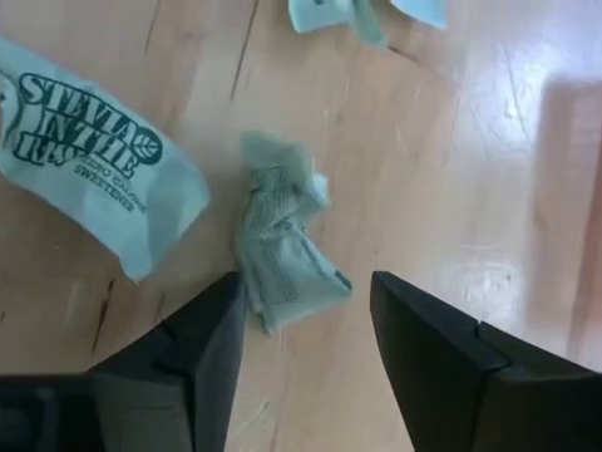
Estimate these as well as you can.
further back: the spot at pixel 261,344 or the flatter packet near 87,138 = the spot at pixel 261,344
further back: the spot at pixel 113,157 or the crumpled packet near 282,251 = the crumpled packet near 282,251
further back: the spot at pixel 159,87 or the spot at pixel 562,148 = the spot at pixel 562,148
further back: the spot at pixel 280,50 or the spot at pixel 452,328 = the spot at pixel 280,50
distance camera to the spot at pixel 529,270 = 16.2 cm
